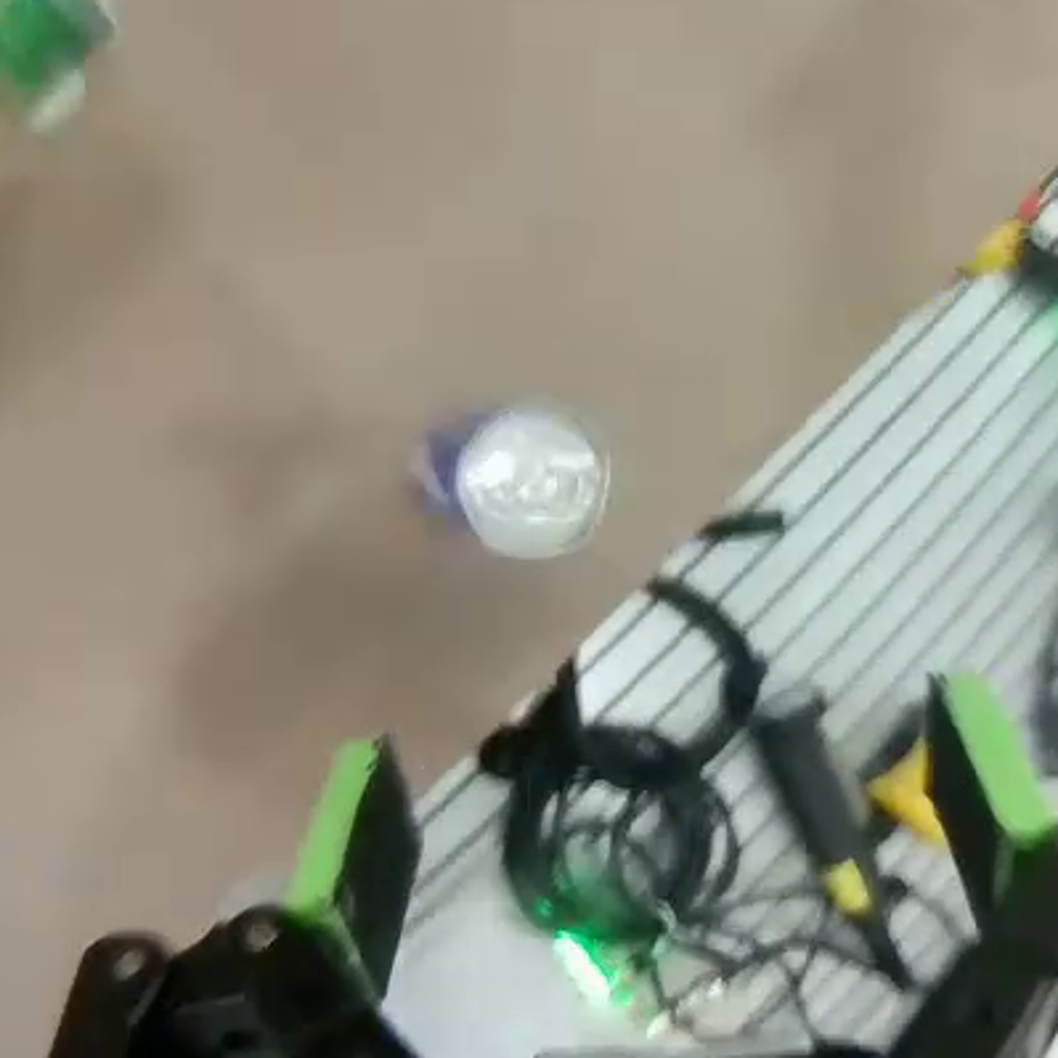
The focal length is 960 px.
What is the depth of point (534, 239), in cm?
45.0
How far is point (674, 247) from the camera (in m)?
0.475
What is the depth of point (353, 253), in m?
0.420
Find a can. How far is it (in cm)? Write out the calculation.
Position in the image: (515, 470)
Edges: (511, 407), (511, 555)
Apparent size = 555 - 407 = 148 px
True size ≈ 4.9 cm
Distance = focal length * true size / apparent size = 960 * 4.9 / 148 = 31.8 cm
